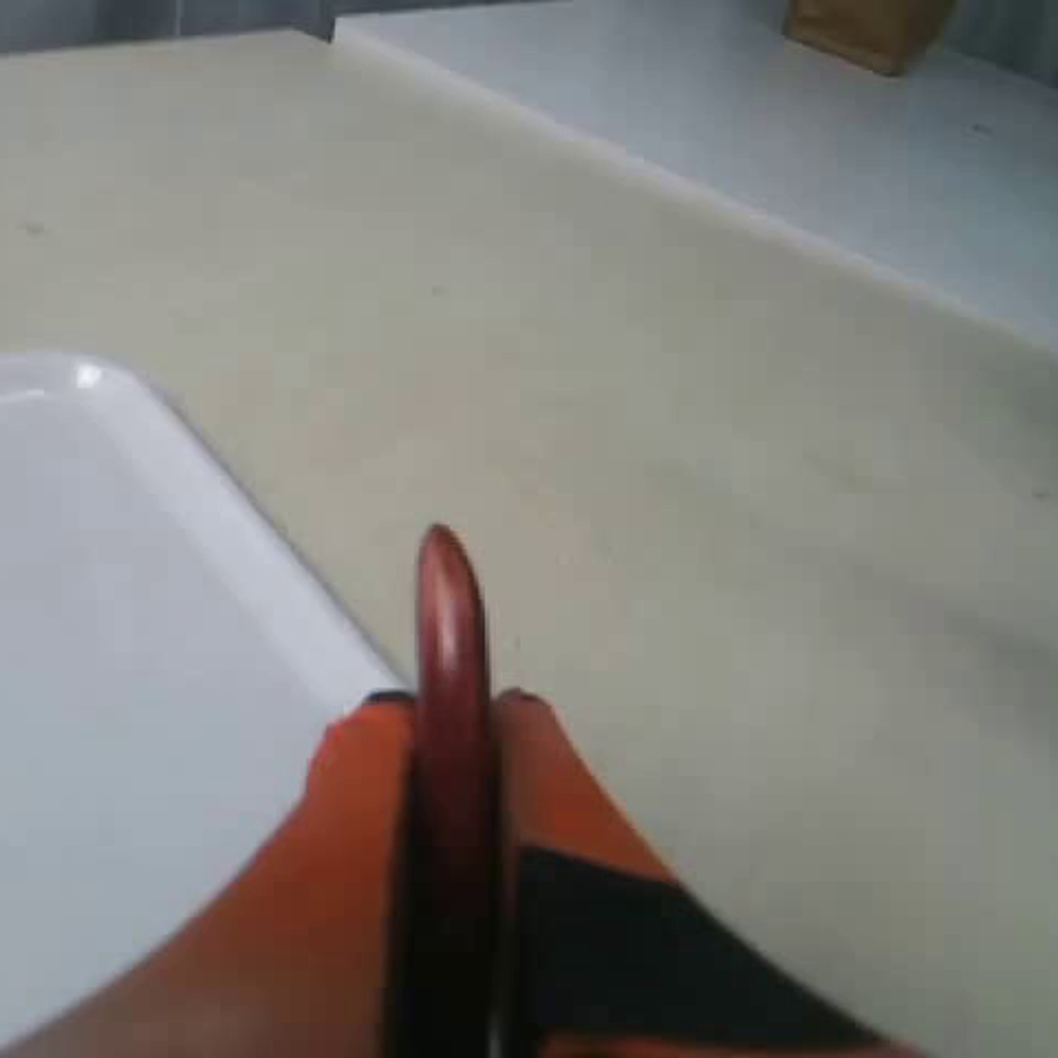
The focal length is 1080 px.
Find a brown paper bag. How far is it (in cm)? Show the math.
Pixel: (882, 34)
Endpoints: (790, 37), (935, 37)
Apparent size = 935 − 790 = 145 px
True size ≈ 17.3 cm
Depth = focal length × true size / apparent size = 1080 × 17.3 / 145 = 128.9 cm
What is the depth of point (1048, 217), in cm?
93.6
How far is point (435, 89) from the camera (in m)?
0.816
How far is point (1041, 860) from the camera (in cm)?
31.4
